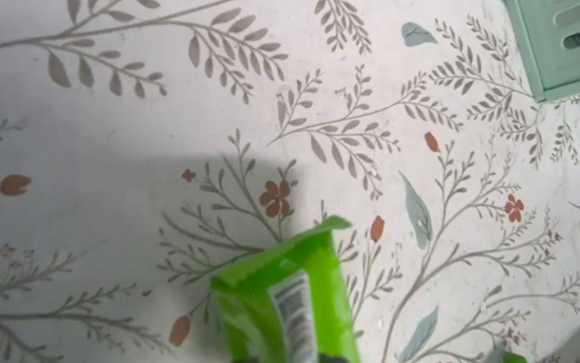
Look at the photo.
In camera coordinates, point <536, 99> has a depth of 9 inches.
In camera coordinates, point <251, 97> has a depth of 6 inches.
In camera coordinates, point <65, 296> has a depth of 5 inches.
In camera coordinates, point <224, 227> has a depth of 5 inches.
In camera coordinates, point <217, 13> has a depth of 6 inches.
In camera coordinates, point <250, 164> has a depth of 6 inches.
